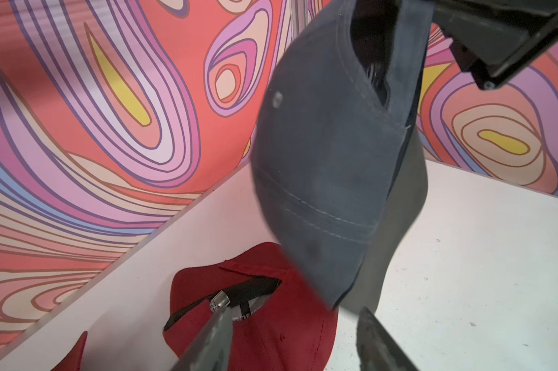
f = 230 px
Question: Distance the end effector must still advance to draw even with the red cap at <274, 346>? Give it in centimeters. No need to be exact.
Answer: Estimated 10 cm.

Question: For alignment with the red cap at <274, 346>, how should the TCP move sideways and vertically in the tool frame? Give it in centimeters. No need to be exact.
Answer: 2 cm left and 18 cm down, then it's aligned.

